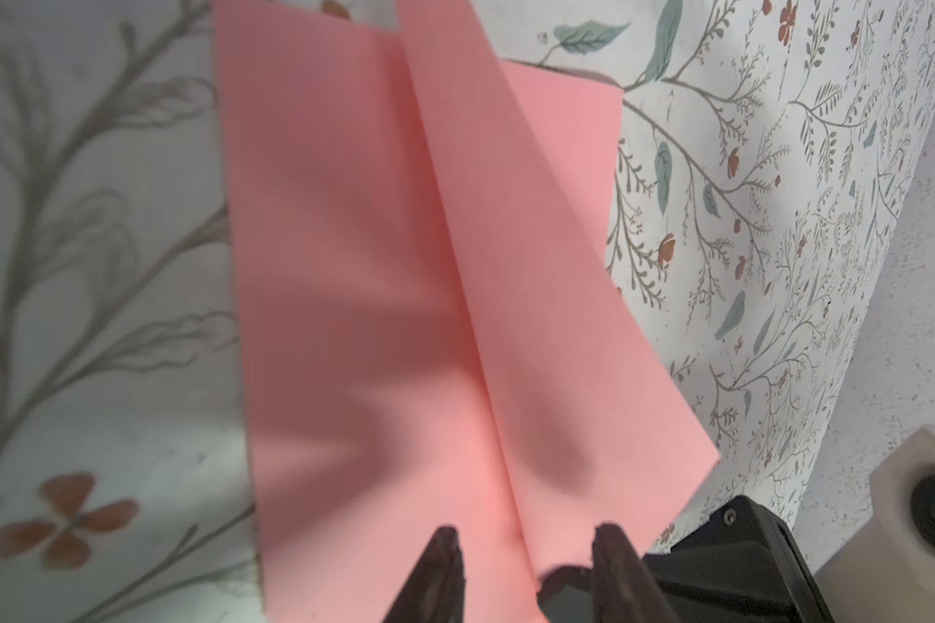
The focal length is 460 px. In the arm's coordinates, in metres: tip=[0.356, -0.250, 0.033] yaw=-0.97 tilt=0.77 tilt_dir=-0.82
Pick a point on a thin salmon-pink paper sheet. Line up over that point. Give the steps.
Thin salmon-pink paper sheet: pixel (463, 392)
Going straight down, the gripper lands at: (442, 472)
Error right in the image ≈ 0.007 m
Error up in the image ≈ 0.018 m
Image right, in the arm's axes = (cos(yaw), sin(yaw)) = (cos(-0.97), sin(-0.97)) = (0.565, -0.825)
Image up, in the arm's axes = (-sin(yaw), cos(yaw)) = (0.825, 0.565)
Move = error right × image right + error up × image up = 0.007 × (0.565, -0.825) + 0.018 × (0.825, 0.565) = (0.019, 0.004) m
Target = tip + move = (0.356, -0.250) + (0.019, 0.004) = (0.375, -0.246) m
Distance to move = √(0.019² + 0.004²) = 0.019 m
Already lined up (within 0.02 m)? 0.019 < 0.02, so yes
